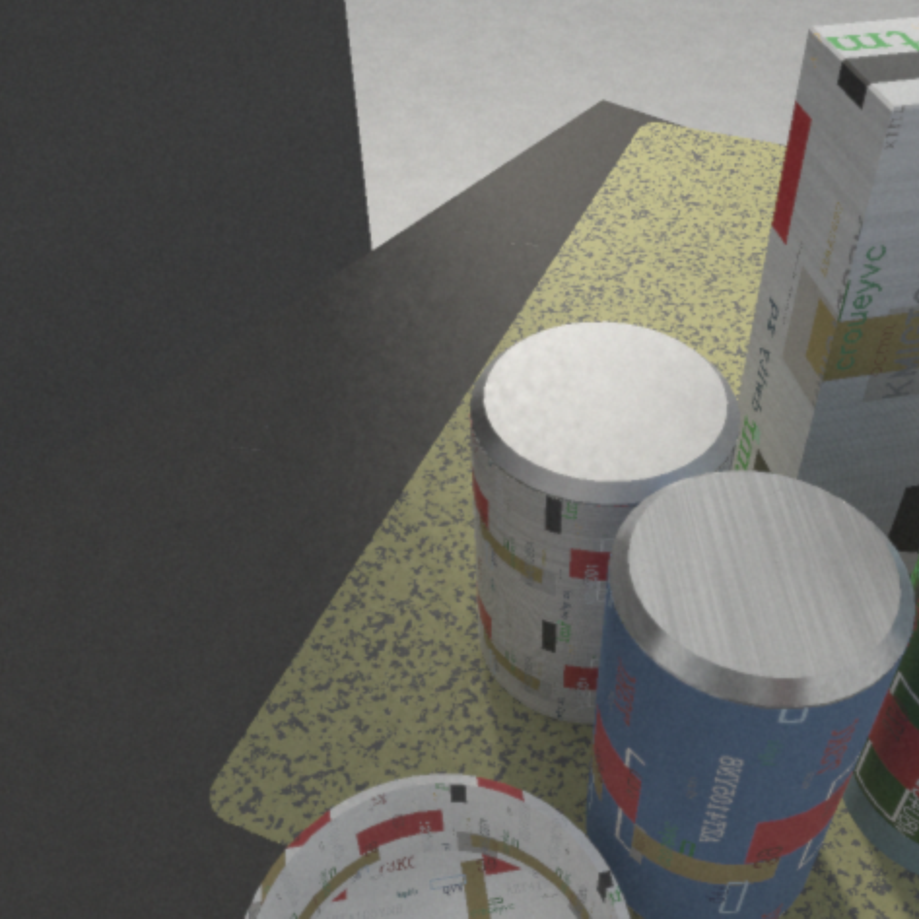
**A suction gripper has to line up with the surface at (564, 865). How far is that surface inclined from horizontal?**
87°

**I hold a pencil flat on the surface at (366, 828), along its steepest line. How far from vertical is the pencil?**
2°

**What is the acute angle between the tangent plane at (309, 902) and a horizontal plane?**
85°

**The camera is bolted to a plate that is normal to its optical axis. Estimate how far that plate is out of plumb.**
44°

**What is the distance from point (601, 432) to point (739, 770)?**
3.7 inches

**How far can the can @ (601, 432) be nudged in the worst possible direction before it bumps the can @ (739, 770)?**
0.2 inches

